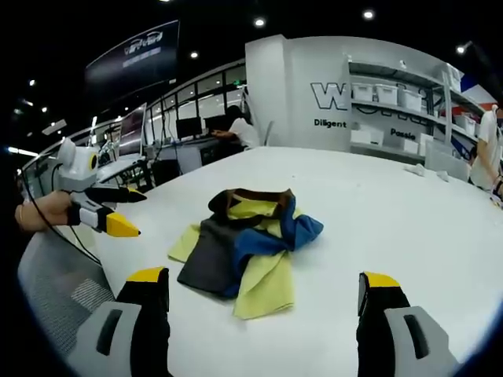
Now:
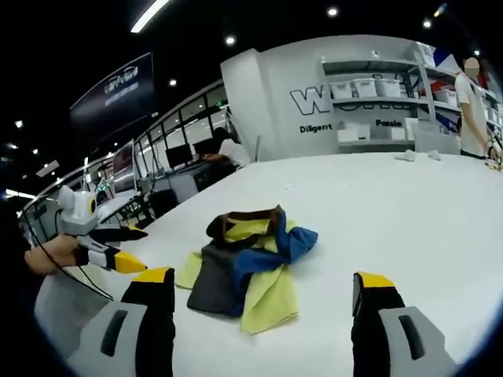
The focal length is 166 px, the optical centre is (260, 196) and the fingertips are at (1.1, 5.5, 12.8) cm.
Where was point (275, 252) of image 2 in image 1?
[278, 237]
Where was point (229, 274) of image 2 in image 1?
[228, 253]
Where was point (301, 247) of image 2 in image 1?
[307, 235]
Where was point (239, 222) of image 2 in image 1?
[244, 200]
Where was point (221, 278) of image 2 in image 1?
[219, 256]
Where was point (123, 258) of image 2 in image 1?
[116, 219]
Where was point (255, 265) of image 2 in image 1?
[256, 247]
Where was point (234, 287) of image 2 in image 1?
[232, 267]
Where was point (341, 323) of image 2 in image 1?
[336, 322]
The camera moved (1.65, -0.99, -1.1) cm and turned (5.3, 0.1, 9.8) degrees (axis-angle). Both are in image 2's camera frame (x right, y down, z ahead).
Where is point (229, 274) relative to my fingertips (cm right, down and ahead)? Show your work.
Match in image 1: (228, 253)
Lens distortion: small
Without the rotation = (228, 253) rotated by (-5.3, -0.1, -9.8) degrees = (238, 276)
Parallax in x = 238 - 229 = 9 px, too small to triangulate
Depth by eye ≈ 23.4 cm
Right of the camera ≈ -4.9 cm
Down from the camera ≈ 12.0 cm
Offset = (right, down, depth) - fingertips = (-4.9, 12.0, 23.4) - (1.1, 5.5, 12.8) = (-6.0, 6.5, 10.6) cm
Would the fingertips close on that exact spot? no
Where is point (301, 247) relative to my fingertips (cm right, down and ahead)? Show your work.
Match in image 1: (307, 235)
Lens distortion: small
Without the rotation = (307, 235) rotated by (-5.3, -0.1, -9.8) degrees = (315, 243)
Parallax in x = 315 - 301 = 14 px
Pixels from centre = 315 - 260 = 55 px
Depth = (focal length * move right - pixels from centre * move ahead) / parallax = (166 * 1.65 - 55 * (-1.1)) / 14 = (273.9 - (-60.5)) / 14 = 334.4 / 14 = 23.9 cm
Right of the camera ≈ 6.2 cm
Down from the camera ≈ 7.6 cm
Offset = (right, down, depth) - fingertips = (6.2, 7.6, 23.9) - (1.1, 5.5, 12.8) = (5.1, 2.1, 11.1) cm
Would the fingertips close on that exact spot? no
